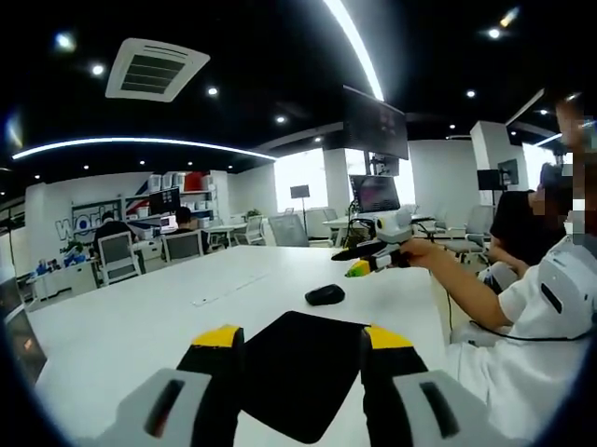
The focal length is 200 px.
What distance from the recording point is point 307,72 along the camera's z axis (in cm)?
202.0

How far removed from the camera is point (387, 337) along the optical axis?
0.297ft

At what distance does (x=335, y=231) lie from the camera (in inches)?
105.84

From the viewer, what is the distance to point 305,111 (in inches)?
128.39

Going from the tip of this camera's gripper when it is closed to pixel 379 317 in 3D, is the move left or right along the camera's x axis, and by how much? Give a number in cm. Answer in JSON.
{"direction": "right", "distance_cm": 16.2}

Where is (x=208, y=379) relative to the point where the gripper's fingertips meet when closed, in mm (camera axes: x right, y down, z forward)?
(-34, 5, -70)

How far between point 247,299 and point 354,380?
14.53 inches

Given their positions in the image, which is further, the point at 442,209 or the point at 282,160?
the point at 282,160

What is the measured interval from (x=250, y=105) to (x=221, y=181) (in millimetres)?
3269

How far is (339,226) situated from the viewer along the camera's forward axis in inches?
97.74

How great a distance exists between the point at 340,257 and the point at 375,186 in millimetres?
754

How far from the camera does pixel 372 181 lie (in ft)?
3.426

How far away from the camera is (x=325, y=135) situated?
4.601 m

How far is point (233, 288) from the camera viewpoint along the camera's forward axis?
58.7cm

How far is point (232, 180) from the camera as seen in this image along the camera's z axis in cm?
650.1

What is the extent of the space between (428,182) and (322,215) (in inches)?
117.49

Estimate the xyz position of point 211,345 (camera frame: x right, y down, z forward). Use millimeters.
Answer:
(-46, 55, 80)

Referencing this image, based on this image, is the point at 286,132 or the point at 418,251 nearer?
the point at 418,251

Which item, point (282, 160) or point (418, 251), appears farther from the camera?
point (282, 160)

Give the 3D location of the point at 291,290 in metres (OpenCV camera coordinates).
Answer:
(-0.031, 0.155, 0.555)

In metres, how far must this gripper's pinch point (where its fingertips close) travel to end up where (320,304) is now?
0.347

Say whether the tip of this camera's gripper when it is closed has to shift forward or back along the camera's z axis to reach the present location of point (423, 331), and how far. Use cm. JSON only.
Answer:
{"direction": "forward", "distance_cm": 15.3}

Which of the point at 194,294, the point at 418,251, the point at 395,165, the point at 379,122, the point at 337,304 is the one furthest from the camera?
the point at 395,165

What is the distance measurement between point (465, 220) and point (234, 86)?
521.8 centimetres

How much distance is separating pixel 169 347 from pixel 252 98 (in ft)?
11.288

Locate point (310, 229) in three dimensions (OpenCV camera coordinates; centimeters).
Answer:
(23.1, -19.9, 567.7)

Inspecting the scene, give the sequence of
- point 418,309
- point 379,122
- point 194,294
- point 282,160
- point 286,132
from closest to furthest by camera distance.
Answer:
point 418,309
point 194,294
point 379,122
point 286,132
point 282,160
